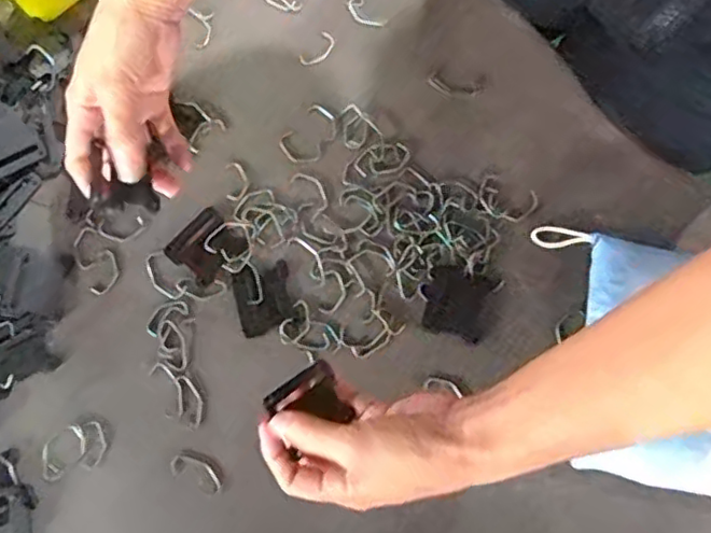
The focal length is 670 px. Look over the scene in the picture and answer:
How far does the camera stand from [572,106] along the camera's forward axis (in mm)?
570

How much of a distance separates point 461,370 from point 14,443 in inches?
12.76

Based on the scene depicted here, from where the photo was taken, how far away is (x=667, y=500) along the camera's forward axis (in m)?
0.52

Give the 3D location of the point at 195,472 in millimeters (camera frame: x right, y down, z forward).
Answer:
(-113, 144, 465)

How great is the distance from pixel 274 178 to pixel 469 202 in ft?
0.50

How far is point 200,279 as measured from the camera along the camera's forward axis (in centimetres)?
48.9

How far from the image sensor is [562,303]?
534 millimetres

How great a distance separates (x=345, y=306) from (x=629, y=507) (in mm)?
243

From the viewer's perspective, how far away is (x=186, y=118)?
513 mm

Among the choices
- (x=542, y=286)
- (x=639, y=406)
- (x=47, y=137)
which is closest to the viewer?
(x=639, y=406)

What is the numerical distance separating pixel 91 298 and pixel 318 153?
20.8 cm

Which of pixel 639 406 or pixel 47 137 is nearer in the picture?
pixel 639 406

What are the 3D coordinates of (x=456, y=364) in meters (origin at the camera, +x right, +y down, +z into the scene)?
(0.071, 0.071, 0.510)

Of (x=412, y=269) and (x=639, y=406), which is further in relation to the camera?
(x=412, y=269)

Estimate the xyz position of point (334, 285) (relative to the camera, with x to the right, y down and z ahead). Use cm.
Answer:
(-1.7, 1.4, 50.5)

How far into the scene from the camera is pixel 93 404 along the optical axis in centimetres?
46.0

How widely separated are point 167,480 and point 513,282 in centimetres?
29.3

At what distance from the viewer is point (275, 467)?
40.5 cm

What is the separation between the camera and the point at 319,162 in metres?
0.52

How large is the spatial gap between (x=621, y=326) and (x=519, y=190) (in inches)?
8.63

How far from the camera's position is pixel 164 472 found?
46.2 centimetres

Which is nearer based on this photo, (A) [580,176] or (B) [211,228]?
(B) [211,228]

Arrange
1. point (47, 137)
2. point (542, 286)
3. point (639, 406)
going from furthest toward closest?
point (542, 286), point (47, 137), point (639, 406)
